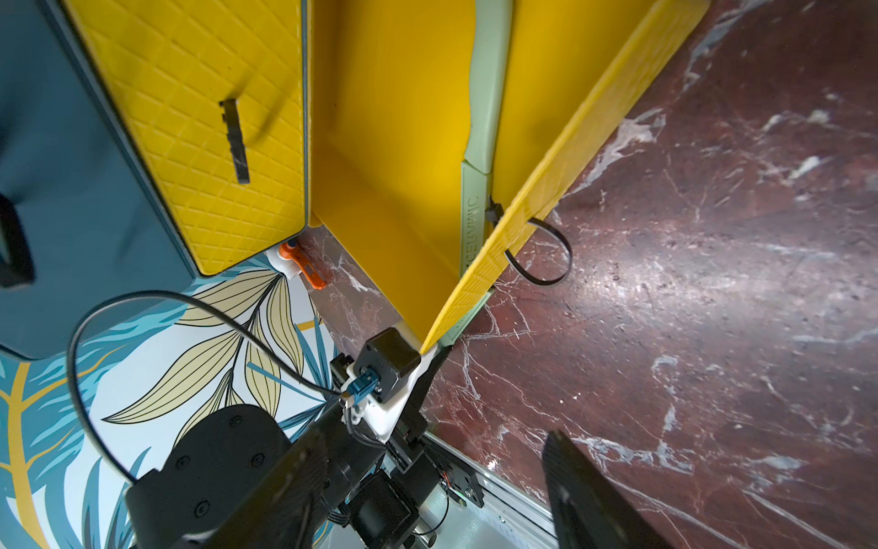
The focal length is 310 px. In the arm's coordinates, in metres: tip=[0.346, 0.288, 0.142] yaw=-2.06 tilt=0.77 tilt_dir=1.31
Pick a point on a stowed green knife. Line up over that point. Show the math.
Stowed green knife: pixel (488, 94)
Spot straight below the gripper: (593, 261)
Gap right in the picture: about -0.067 m
Gap up in the picture: about 0.073 m
Picture right, in the arm's axes = (cos(yaw), sin(yaw)) = (cos(-2.06), sin(-2.06)) = (-0.470, -0.883)
Picture up, in the arm's axes = (-sin(yaw), cos(yaw)) = (0.883, -0.470)
Move = gap right * picture right + gap up * picture up = -0.067 * (-0.470, -0.883) + 0.073 * (0.883, -0.470) = (0.096, 0.025) m
Target = tip + move = (0.346, 0.288) + (0.096, 0.025) = (0.442, 0.313) m
Distance to move = sqrt(0.096^2 + 0.025^2) = 0.099 m
Already lined up (within 0.02 m)? 0.099 >= 0.02, so no
